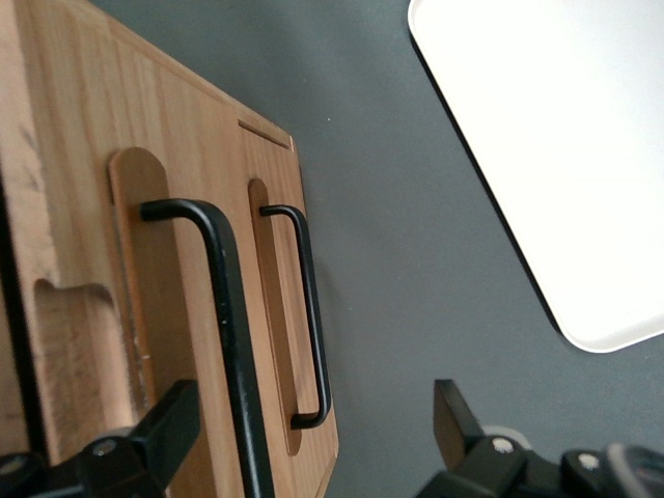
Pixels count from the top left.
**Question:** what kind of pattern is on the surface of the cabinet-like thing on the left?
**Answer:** wood grain

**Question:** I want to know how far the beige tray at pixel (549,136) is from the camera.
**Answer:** 36.8 cm.

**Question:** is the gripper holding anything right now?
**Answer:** nothing held, jaws are open

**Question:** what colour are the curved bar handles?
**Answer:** The handles are black.

